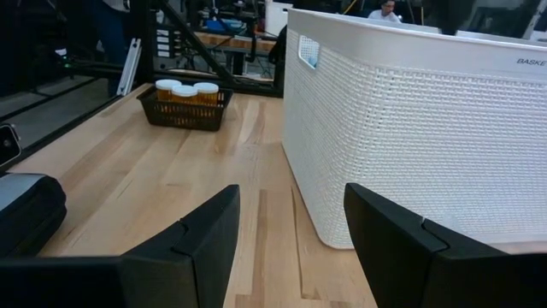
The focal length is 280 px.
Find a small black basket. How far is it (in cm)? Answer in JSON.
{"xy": [197, 115], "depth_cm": 48.6}
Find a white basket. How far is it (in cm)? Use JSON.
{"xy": [416, 103], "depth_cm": 20.5}
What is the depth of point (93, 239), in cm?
27.4
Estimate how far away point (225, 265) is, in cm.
8.3
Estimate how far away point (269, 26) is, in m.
1.727
